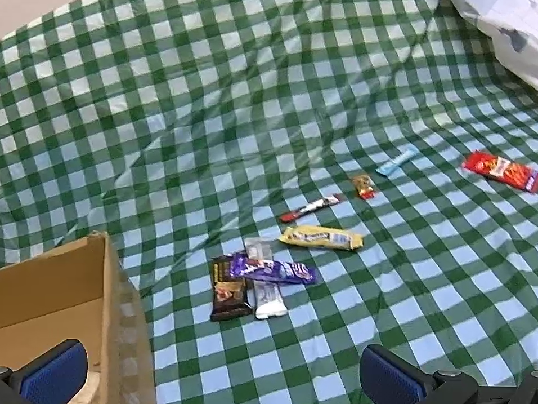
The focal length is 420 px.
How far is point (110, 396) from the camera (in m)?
0.344
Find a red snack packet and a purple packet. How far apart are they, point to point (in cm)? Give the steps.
Red snack packet: pixel (523, 177), depth ≈ 55.3 cm
Purple packet: pixel (270, 271), depth ≈ 53.7 cm
Gap in the image plane ≈ 45.2 cm
Depth gap = 55.3 - 53.7 = 1.6 cm
Straight-line distance = sqrt(gap in the image plane^2 + depth gap^2) = sqrt(45.2^2 + 1.6^2) = 45.2 cm
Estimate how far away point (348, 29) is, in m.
0.727
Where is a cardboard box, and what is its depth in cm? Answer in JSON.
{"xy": [73, 292], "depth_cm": 59.1}
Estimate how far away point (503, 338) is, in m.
0.379
